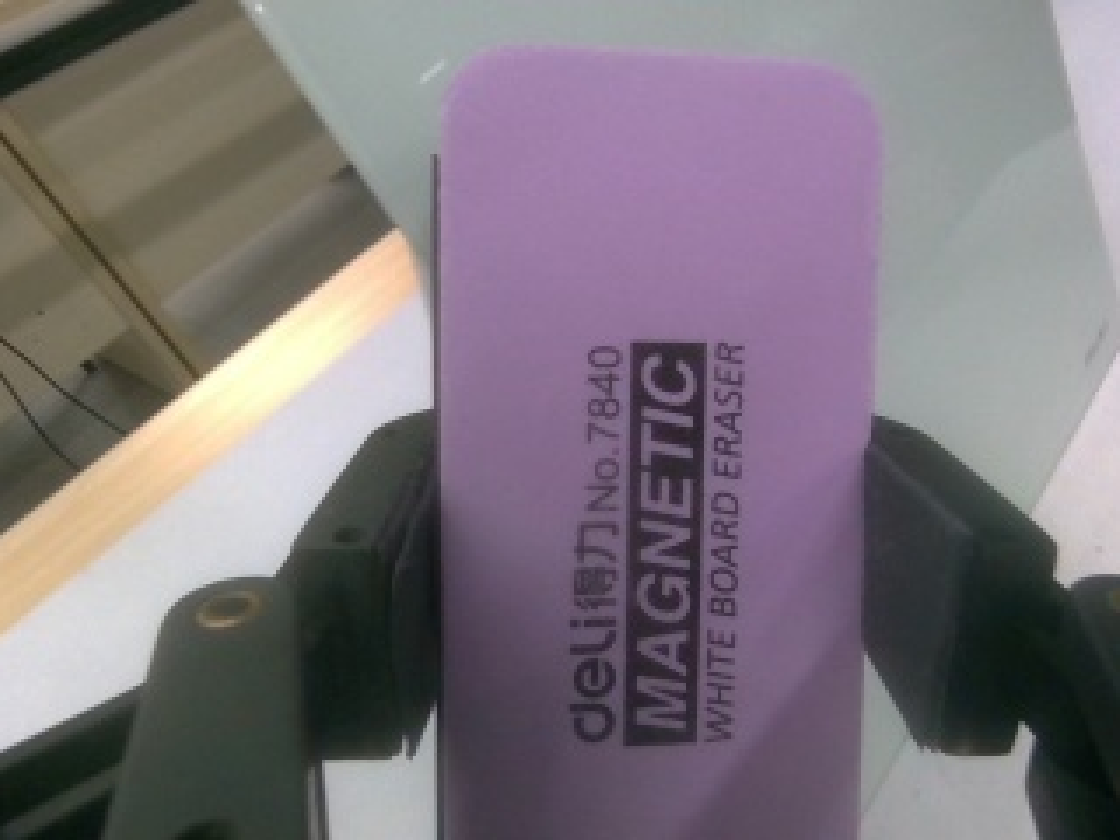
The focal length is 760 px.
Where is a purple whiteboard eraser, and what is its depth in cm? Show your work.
Location: (663, 190)
Opposite edges: (442, 444), (866, 444)
Size in pixels = 866 − 442 = 424 px
Real size ≈ 4.5 cm
Distance = focal length × real size / size in pixels = 760 × 4.5 / 424 = 8.1 cm
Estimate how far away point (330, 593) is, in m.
0.07
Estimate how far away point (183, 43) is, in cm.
125.3
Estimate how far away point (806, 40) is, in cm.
15.7
